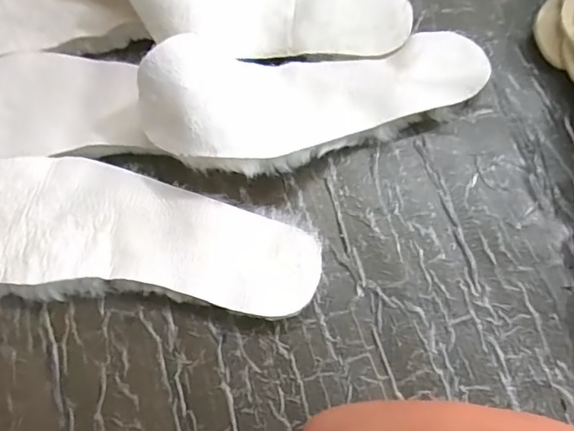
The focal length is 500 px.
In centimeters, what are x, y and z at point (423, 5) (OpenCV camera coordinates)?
(11.2, -17.2, 41.3)

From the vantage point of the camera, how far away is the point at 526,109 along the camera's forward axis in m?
0.374

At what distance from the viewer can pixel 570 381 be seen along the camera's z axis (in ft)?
0.995

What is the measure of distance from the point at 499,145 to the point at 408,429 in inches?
8.99

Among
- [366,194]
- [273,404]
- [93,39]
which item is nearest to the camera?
[273,404]

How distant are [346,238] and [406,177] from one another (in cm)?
6.3

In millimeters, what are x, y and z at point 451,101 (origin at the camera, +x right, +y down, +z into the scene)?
(118, -82, 362)

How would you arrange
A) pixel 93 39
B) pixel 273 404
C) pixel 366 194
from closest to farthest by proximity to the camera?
pixel 273 404, pixel 366 194, pixel 93 39

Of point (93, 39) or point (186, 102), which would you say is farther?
point (93, 39)

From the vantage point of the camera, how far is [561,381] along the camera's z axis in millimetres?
304

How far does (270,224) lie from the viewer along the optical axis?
0.341 metres

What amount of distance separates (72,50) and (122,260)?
0.622 ft

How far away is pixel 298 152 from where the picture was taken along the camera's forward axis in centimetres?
34.0

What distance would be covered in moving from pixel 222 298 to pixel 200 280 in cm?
1.9

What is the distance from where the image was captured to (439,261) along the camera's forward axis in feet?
1.106

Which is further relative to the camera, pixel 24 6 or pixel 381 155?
pixel 24 6

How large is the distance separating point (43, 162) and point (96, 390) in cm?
16.4

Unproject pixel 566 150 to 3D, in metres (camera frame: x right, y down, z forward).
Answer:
(0.199, -0.046, 0.358)

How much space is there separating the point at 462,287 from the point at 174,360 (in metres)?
0.193

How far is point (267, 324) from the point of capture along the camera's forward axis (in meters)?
0.329

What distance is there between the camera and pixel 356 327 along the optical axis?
1.065 ft

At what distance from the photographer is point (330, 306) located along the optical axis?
1.088ft
